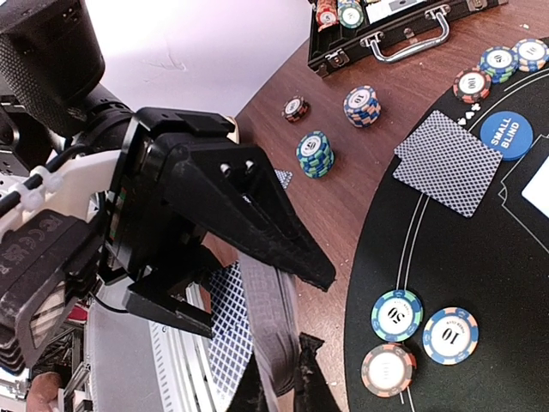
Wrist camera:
find the forward offset of the chip at [450, 334] from the fingertips along the tool axis
(A) 19.8 centimetres
(B) 39.9 centimetres
(C) 4.9 centimetres
(D) 9.8 centimetres
(C) 4.9 centimetres
For alignment with the chip at [450, 334], is a left correction of the hand required?
(A) No
(B) Yes
(A) No
